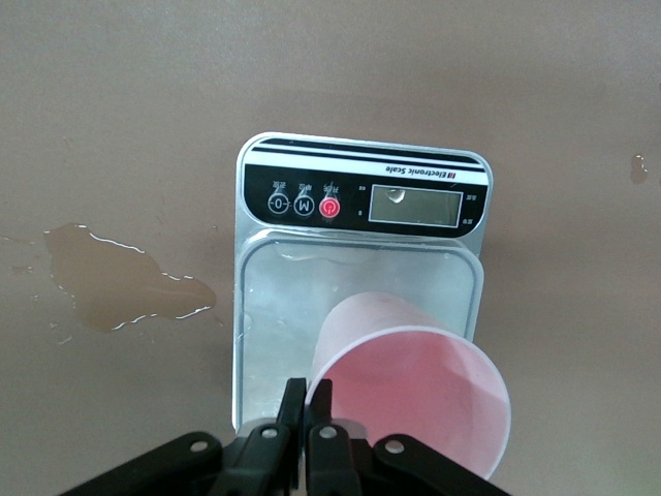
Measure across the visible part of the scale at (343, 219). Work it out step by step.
Real size ≈ 14.5 cm
Edges: (235, 281), (481, 285)
Apparent size = √((481 - 235)² + (285 - 281)²) = 246 px
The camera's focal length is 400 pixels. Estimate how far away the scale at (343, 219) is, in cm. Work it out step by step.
Depth = focal length · real size / apparent size = 400 · 14.5 / 246 = 23.6 cm
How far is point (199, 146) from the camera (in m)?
0.236
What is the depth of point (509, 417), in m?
0.151
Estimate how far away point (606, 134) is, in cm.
25.3
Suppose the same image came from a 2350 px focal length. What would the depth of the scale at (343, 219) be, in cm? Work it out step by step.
Depth = focal length · real size / apparent size = 2350 · 14.5 / 246 = 138.5 cm
